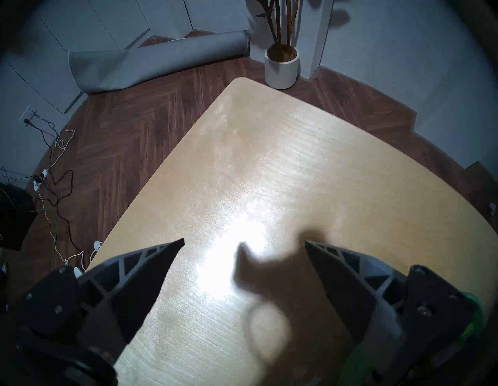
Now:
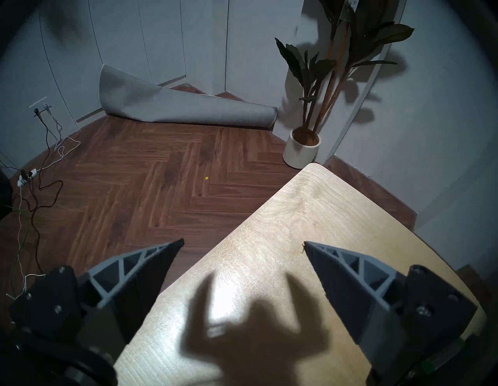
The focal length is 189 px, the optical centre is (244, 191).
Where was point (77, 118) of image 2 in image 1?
[64, 110]
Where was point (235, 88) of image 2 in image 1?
[200, 22]
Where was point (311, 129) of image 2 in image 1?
[285, 43]
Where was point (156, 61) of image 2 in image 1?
[116, 27]
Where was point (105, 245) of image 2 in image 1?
[125, 209]
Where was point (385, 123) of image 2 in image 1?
[361, 22]
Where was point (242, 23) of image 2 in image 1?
out of view
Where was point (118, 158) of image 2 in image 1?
[111, 131]
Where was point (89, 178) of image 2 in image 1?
[93, 158]
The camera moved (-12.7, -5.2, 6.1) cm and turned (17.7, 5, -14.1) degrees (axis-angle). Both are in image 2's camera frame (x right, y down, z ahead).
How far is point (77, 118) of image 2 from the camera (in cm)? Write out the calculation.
Match in image 1: (64, 110)
Lens distortion: too large to triangulate
Depth ≈ 143.6 cm
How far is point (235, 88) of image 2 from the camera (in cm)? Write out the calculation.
Match in image 1: (200, 22)
Lens distortion: too large to triangulate
Depth ≈ 186.4 cm
